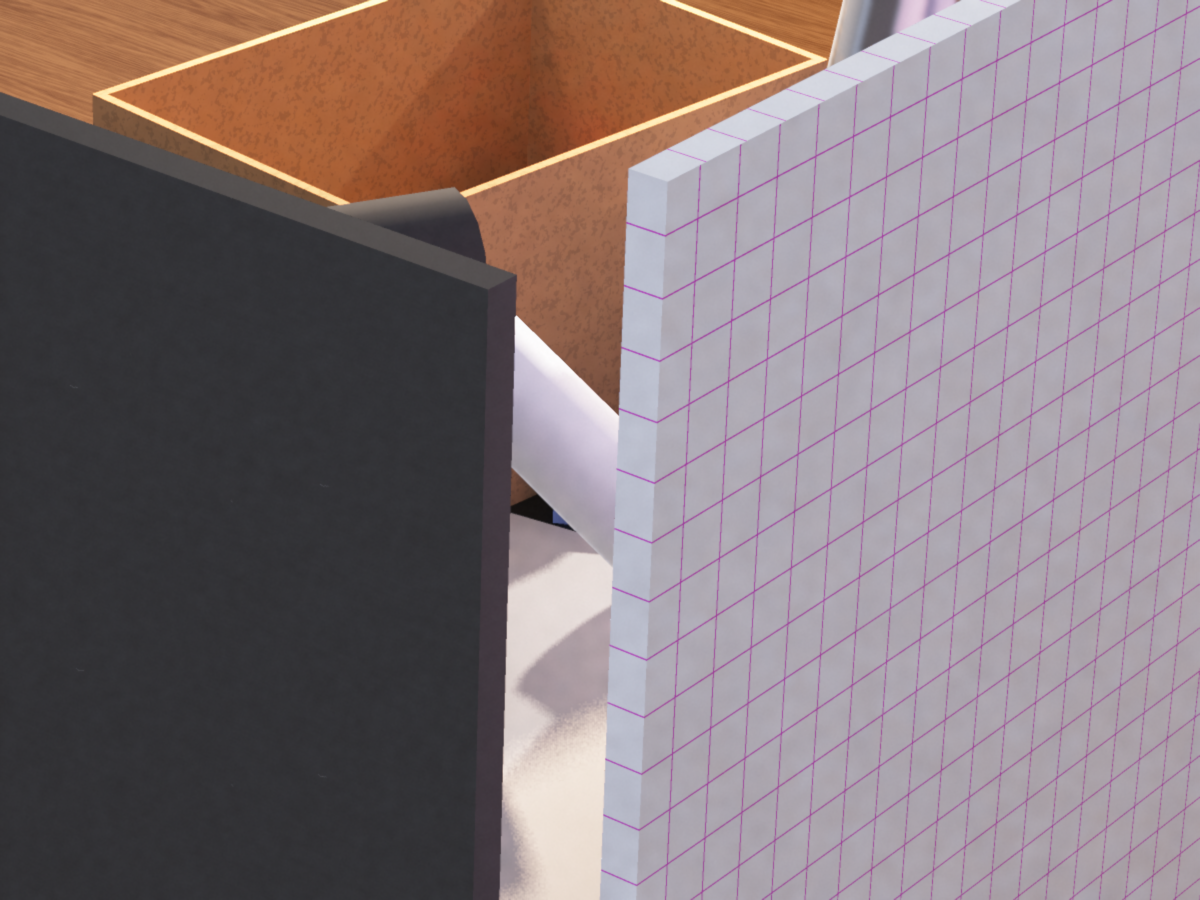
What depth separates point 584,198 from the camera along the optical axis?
2.763m

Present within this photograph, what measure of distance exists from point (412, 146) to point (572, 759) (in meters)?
0.608

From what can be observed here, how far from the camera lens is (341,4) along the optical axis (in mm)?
5575

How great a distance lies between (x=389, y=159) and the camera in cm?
300.8

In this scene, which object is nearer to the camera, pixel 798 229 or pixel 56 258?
pixel 798 229

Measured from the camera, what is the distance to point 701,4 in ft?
18.420

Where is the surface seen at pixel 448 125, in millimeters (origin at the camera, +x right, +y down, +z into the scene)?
(-100, -214, 3038)

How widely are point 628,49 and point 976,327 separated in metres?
0.896

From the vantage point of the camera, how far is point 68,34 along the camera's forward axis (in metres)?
5.461

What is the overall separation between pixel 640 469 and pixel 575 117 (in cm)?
112.7

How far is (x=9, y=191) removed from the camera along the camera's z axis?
2140 mm

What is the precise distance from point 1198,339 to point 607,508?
33.0 cm

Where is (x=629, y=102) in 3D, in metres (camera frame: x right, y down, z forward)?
(0.019, -0.228, 3.020)

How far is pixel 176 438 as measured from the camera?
213.0cm

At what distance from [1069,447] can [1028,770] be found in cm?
18.0

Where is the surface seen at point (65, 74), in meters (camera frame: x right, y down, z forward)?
(-0.620, -0.436, 5.352)

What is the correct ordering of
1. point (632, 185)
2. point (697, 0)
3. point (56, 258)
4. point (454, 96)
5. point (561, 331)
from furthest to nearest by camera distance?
point (697, 0)
point (454, 96)
point (561, 331)
point (56, 258)
point (632, 185)

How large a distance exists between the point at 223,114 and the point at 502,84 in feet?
0.827

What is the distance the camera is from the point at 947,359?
2.134 metres

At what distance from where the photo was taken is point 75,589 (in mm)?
2211

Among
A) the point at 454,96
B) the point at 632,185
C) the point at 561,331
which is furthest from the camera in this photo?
the point at 454,96

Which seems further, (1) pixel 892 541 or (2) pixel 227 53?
(2) pixel 227 53

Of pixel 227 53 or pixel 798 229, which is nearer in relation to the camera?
pixel 798 229
